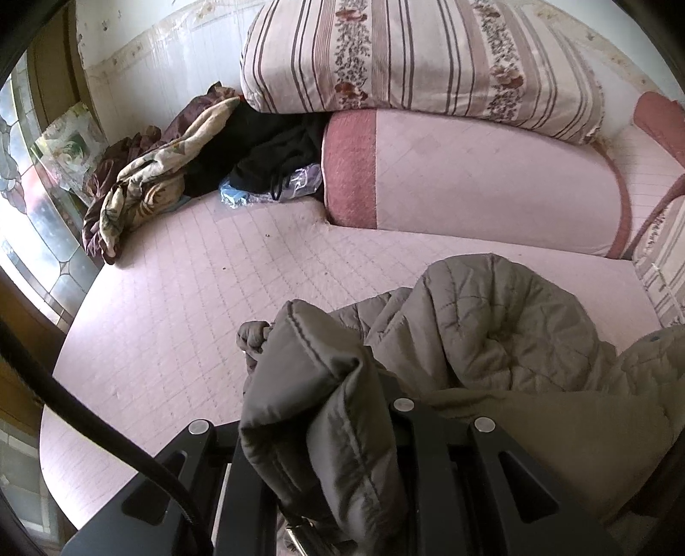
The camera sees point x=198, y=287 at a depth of 39 cm.
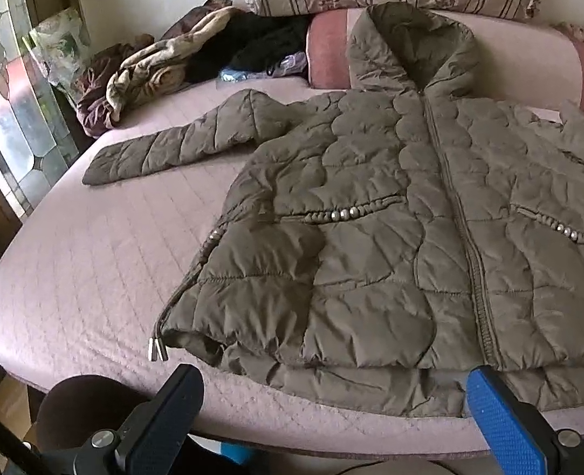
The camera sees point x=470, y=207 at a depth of 31 cm.
